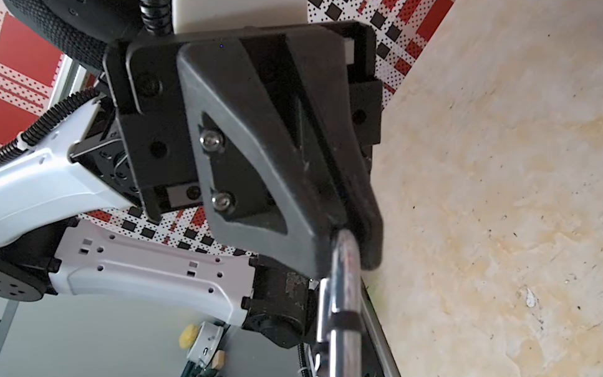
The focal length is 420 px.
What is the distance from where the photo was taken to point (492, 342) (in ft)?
1.14

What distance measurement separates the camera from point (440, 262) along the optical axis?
44.4 cm

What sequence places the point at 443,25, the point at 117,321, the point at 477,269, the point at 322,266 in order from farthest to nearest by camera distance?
the point at 117,321 → the point at 443,25 → the point at 477,269 → the point at 322,266

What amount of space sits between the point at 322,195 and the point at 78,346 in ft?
3.17

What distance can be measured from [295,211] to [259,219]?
45 millimetres

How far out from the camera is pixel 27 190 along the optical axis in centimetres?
33.5

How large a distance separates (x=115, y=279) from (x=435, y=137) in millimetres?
406

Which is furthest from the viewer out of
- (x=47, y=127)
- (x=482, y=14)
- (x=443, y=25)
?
(x=443, y=25)

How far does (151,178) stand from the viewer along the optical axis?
0.531 ft

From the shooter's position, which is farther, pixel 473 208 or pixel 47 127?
pixel 473 208

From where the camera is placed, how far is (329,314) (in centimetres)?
8.5

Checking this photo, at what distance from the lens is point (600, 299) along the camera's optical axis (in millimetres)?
288

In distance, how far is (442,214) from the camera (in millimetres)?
472

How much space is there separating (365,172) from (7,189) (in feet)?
1.09

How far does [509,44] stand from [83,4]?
0.45m

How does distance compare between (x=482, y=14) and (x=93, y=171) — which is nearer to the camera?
(x=93, y=171)

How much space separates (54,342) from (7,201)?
66.6 cm

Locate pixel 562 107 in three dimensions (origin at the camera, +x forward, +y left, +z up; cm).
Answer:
(38.9, -25.0, 7.2)

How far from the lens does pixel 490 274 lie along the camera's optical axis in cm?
38.1

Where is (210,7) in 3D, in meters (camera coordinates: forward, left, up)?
(0.153, 0.030, 0.057)

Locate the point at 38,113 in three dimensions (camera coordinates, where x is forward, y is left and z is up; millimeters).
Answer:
(677, 391, 102)

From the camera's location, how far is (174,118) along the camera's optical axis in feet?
0.51

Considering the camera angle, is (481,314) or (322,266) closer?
(322,266)
